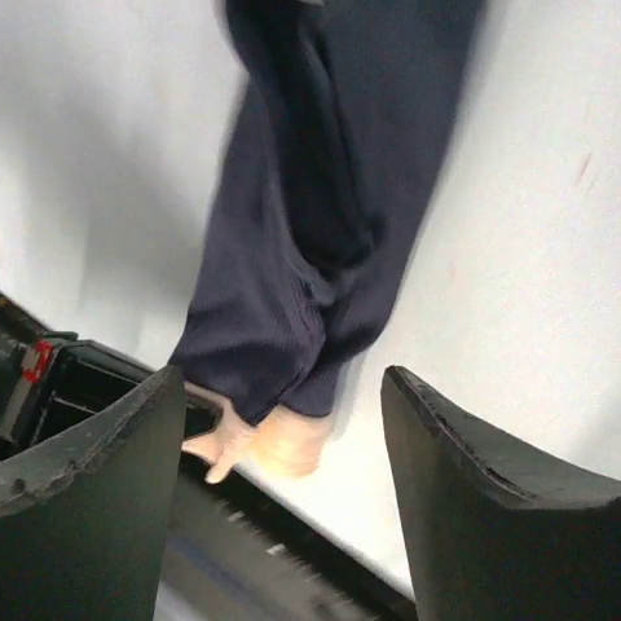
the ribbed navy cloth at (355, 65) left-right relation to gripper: right
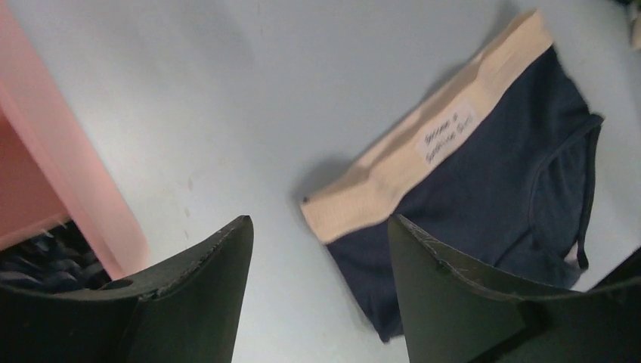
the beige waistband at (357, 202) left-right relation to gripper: right
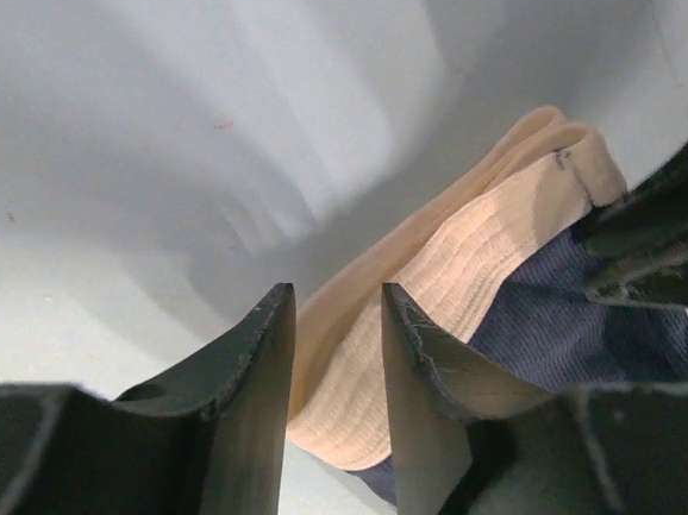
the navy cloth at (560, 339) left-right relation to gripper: right
